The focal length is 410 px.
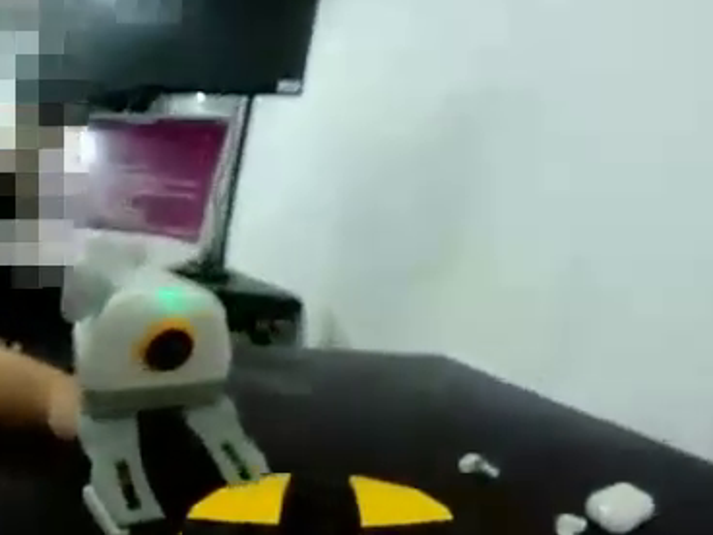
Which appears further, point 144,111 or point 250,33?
point 144,111

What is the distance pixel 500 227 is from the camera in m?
0.695

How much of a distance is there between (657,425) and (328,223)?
1.023 metres

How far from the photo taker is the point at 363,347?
3.311 ft

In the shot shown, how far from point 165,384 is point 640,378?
21.75 inches

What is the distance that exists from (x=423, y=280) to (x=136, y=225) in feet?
1.857

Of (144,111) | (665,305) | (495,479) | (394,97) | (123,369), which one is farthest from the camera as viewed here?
(394,97)

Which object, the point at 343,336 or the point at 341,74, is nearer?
the point at 343,336

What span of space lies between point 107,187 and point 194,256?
227 mm

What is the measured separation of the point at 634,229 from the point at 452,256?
37.5 centimetres

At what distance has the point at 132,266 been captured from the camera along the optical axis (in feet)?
0.591

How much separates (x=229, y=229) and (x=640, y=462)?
2.174m

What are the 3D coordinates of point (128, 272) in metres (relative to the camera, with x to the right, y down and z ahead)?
(-0.108, 0.001, 0.174)

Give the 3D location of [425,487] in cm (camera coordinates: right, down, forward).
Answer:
(5.2, 15.7, 26.3)

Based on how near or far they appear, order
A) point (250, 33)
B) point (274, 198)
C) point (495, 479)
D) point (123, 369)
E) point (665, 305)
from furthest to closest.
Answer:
point (274, 198) → point (250, 33) → point (665, 305) → point (495, 479) → point (123, 369)

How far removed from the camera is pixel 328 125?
1.329 metres

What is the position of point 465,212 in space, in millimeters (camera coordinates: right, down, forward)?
(213, -108, 774)

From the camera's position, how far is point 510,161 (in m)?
0.687

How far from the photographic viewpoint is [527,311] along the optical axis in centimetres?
62.5

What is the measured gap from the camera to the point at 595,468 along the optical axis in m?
0.308

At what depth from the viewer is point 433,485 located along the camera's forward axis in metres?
0.267

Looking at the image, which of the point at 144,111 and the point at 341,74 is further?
the point at 341,74

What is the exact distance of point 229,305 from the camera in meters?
1.204
